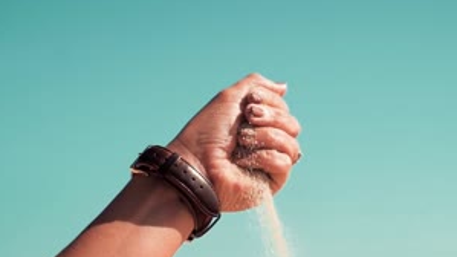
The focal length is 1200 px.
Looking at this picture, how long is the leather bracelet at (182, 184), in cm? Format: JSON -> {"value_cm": 6.3}
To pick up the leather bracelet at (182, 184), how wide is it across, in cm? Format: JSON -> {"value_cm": 1.7}
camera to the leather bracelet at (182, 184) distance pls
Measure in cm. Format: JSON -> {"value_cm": 73.8}
